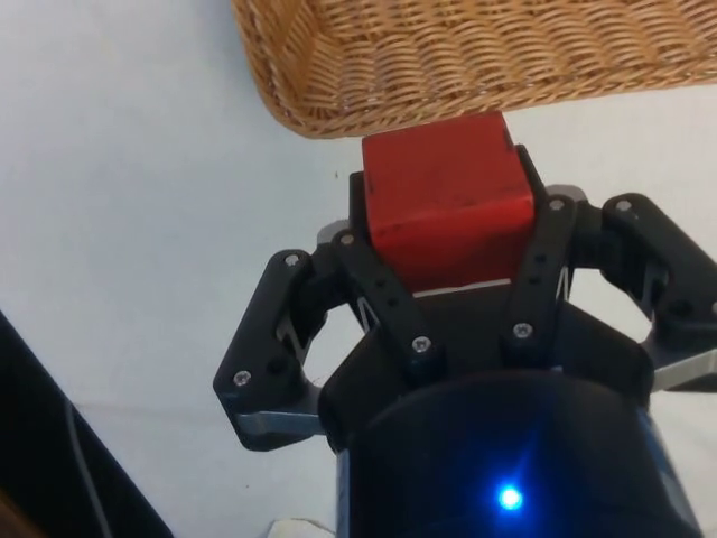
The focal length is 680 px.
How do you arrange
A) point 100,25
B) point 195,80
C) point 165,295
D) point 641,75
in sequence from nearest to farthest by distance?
point 641,75 < point 100,25 < point 195,80 < point 165,295

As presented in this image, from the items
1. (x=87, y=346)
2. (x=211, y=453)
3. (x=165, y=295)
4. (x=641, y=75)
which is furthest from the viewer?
(x=211, y=453)

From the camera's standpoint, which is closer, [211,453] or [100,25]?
[100,25]

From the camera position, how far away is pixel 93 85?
1.400ft

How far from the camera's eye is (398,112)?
1.219 ft

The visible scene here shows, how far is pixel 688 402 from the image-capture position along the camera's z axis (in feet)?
2.285

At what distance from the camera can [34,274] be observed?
21.27 inches

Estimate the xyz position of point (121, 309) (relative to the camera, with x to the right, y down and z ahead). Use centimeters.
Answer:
(-20.0, 2.4, 57.3)

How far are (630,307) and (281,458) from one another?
0.398m

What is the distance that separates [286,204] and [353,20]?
152 millimetres

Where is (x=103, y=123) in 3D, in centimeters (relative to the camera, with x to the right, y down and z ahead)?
(-16.7, -10.2, 44.6)

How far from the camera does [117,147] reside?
459mm

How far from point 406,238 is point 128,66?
1.013ft

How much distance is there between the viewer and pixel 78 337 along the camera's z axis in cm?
59.7

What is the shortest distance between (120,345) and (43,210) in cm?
15.6

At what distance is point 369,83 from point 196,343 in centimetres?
31.7

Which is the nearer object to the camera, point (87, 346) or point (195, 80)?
point (195, 80)

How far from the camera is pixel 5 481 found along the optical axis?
92.2 cm

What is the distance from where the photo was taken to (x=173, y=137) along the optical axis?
455 mm

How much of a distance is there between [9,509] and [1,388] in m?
0.182

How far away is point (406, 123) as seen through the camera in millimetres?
375

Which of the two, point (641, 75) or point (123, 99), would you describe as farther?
point (123, 99)

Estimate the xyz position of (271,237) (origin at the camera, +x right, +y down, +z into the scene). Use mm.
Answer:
(-68, -34, 520)
